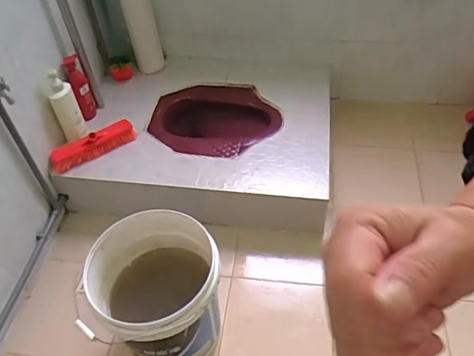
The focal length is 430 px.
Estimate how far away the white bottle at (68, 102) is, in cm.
138.5
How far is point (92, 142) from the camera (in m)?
1.391
